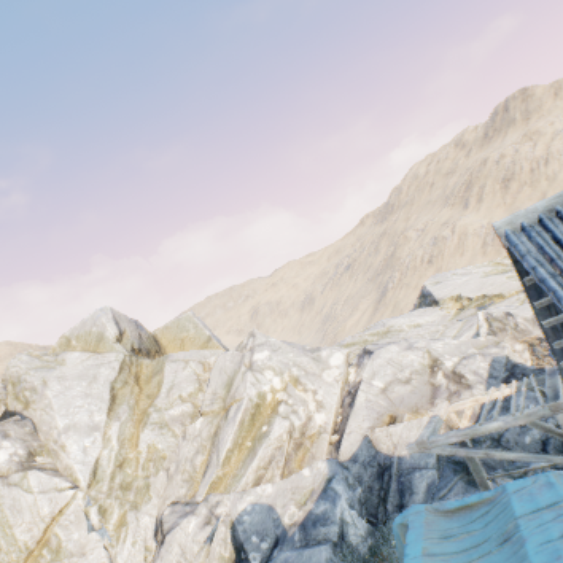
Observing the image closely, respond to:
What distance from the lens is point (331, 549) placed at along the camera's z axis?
14.5m

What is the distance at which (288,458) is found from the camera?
19.5 metres

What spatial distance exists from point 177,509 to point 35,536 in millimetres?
6194

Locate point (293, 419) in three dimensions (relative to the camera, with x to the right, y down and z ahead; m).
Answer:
(0.30, 5.31, 19.87)

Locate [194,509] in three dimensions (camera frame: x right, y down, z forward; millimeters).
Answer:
(-3306, 8422, 18530)

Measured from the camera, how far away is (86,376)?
24973mm

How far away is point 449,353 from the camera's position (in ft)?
68.0

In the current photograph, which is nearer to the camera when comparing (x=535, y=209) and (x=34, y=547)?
(x=535, y=209)

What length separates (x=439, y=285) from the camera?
104ft

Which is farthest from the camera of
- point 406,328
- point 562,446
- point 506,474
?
point 406,328

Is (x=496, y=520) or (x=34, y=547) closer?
(x=496, y=520)

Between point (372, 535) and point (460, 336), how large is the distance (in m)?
11.9

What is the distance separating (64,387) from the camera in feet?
79.5

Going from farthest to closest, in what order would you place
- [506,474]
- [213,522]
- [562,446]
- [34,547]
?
[34,547], [213,522], [562,446], [506,474]

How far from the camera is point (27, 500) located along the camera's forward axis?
20529 mm

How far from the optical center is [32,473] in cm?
2112

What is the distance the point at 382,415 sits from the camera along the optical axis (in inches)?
774

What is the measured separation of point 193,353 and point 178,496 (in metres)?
8.03

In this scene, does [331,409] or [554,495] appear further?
[331,409]

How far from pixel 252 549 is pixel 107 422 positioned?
10.4m

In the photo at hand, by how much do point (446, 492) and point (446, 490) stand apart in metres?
0.05

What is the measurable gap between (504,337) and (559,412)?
10.7 metres

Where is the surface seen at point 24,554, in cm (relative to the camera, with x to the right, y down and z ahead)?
(-1053, 1116, 1956)
